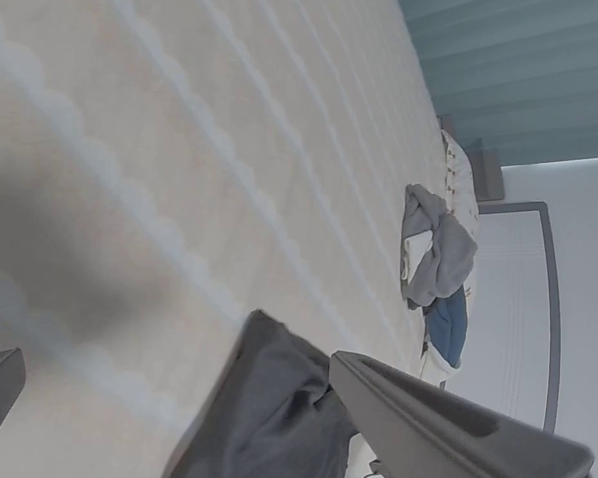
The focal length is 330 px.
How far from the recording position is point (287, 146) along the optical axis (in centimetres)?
28.5

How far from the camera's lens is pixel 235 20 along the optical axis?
226 mm

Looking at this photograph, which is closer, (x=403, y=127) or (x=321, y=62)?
(x=321, y=62)

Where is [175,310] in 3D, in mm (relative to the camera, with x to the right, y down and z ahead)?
(-67, 42, 180)

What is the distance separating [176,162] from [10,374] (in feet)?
0.461

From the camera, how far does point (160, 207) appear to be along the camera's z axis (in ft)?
0.552

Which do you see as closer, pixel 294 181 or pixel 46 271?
pixel 46 271

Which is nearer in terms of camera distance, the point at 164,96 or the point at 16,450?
the point at 16,450

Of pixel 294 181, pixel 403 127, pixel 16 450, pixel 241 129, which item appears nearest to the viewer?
pixel 16 450

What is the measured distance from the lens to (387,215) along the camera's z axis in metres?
0.559

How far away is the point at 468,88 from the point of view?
154.9 cm

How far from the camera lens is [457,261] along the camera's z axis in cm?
66.4

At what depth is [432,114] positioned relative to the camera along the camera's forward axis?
1238 mm

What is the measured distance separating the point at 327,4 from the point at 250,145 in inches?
12.09

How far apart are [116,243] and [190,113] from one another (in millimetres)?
93

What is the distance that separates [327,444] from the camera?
33.5cm

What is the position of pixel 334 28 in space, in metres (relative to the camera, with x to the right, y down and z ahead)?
(0.064, -0.276, 0.412)

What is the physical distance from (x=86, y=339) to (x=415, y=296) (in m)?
0.587

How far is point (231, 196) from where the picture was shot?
22.1 centimetres

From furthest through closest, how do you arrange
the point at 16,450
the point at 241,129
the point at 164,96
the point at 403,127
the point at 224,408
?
the point at 403,127 → the point at 241,129 → the point at 224,408 → the point at 164,96 → the point at 16,450

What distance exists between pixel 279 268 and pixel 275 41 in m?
0.201

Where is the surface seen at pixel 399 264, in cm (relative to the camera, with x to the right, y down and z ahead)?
(18.0, 4.6, 62.6)

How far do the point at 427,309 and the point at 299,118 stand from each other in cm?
71.6
